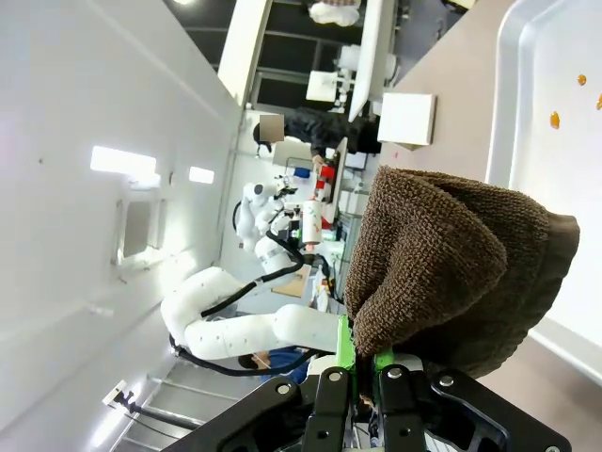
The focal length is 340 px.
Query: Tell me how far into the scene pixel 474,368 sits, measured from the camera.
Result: 123 mm
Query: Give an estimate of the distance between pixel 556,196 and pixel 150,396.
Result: 4126 mm
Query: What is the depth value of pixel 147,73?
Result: 2566 mm
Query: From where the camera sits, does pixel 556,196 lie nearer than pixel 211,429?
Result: no
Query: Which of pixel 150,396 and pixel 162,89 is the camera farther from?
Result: pixel 150,396
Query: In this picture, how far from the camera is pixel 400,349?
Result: 117 mm
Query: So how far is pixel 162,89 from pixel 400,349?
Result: 3418 mm
